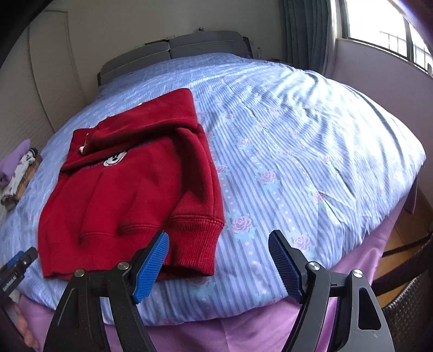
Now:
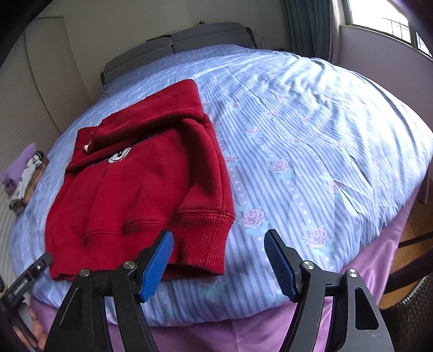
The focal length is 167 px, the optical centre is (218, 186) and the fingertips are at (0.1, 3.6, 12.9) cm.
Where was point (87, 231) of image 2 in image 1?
[82, 231]
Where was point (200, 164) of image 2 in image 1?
[194, 173]
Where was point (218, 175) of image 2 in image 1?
[210, 184]
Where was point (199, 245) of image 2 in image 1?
[191, 247]
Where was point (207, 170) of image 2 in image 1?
[199, 178]
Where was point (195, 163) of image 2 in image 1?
[188, 171]
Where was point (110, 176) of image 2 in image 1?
[105, 179]
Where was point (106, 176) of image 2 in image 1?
[101, 178]
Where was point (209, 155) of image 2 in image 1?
[202, 164]
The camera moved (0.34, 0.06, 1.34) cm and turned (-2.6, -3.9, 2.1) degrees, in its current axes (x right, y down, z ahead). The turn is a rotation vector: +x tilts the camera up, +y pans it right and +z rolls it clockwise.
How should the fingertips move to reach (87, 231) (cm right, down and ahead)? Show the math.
Same point in image 1: (82, 231)
Lens distortion: too large to triangulate
Estimated depth ≈ 16.2 cm
Right of the camera ≈ -17.1 cm
Down from the camera ≈ 5.8 cm
From the fingertips = (right, down, depth) − fingertips = (-17.1, 5.8, 16.2) − (0.1, 3.6, 12.9) = (-17.2, 2.2, 3.3) cm
Between the fingers? no
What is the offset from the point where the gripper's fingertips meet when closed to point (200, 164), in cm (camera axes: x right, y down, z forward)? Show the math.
Same point in image 1: (194, 173)
Lens distortion: small
Corrected for the turn = (194, 173) rotated by (2.6, 3.9, -2.1) degrees = (205, 166)
Disparity in x = 205 − 200 = 5 px, too small to triangulate
Estimated depth ≈ 18.5 cm
Right of the camera = (x − centre x) × depth ÷ focal length = (200 − 218) × 18.5 ÷ 167 = -2.0 cm
Down from the camera = (y − centre y) × depth ÷ focal length = (164 − 186) × 18.5 ÷ 167 = -2.4 cm
From the fingertips = (right, down, depth) − fingertips = (-2.0, -2.4, 18.5) − (0.1, 3.6, 12.9) = (-2.1, -6.0, 5.6) cm
Between the fingers? no
